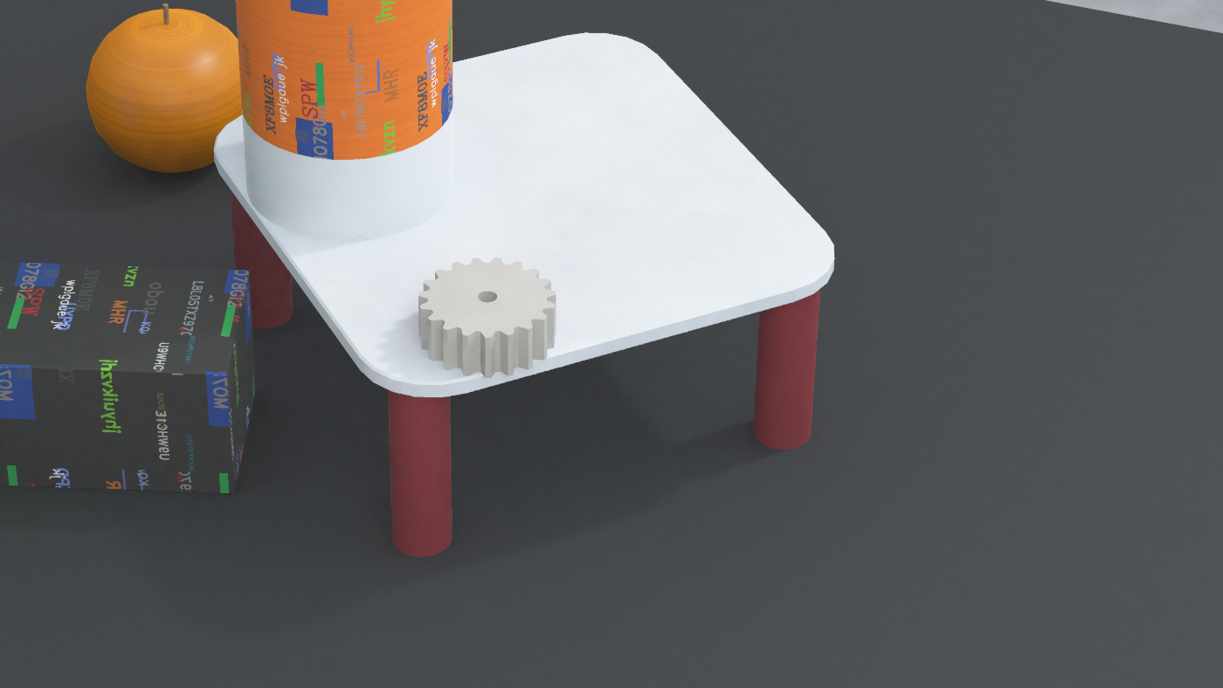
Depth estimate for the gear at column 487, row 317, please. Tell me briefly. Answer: Maybe 1.3 m.
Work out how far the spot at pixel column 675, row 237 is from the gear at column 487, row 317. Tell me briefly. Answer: About 0.1 m apart.
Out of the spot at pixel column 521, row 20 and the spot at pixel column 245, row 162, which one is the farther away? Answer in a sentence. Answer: The spot at pixel column 521, row 20 lies farther out.
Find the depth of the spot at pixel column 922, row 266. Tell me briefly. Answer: Roughly 1.6 m.
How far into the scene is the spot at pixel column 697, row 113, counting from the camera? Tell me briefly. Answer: 1.5 m from the camera.
